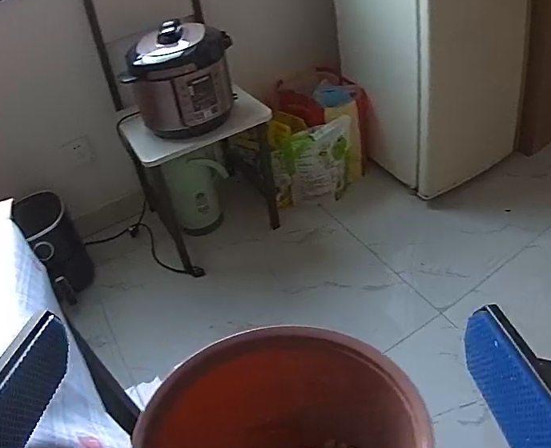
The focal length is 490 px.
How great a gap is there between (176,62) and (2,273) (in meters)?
0.783

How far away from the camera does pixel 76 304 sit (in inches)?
59.00

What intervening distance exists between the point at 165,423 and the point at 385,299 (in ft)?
3.338

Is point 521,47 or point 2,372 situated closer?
point 2,372

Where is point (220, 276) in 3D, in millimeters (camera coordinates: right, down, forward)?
(-169, 162, 1519)

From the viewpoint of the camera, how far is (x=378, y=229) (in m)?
1.581

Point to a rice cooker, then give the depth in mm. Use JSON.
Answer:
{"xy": [178, 82], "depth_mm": 1192}

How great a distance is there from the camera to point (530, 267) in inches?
53.15

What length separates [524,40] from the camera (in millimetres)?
1434

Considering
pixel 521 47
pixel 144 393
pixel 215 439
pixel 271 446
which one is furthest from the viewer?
pixel 521 47

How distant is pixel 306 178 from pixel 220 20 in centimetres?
60.9

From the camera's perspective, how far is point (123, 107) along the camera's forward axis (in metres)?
1.551

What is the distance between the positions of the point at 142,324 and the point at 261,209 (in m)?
0.588

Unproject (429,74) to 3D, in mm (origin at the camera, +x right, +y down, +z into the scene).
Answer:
(440, -415, 1302)

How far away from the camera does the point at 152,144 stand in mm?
1328

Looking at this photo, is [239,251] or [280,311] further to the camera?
[239,251]

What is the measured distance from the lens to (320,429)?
0.539 metres

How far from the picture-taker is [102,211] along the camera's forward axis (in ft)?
5.633
